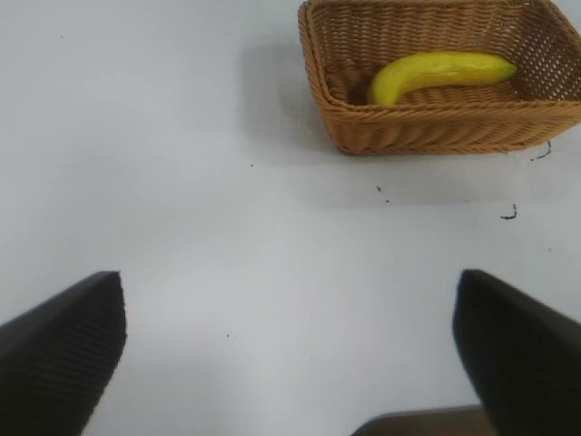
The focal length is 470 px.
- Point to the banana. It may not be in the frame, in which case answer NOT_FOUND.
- (440, 74)
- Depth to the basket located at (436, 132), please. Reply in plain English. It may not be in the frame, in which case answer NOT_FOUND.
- It's about 37.2 cm away.
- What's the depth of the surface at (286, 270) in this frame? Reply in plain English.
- It's about 34.3 cm away.
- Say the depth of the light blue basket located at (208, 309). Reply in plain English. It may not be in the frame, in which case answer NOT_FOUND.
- NOT_FOUND
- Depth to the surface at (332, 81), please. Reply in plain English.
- The surface at (332, 81) sits about 45.8 cm away.
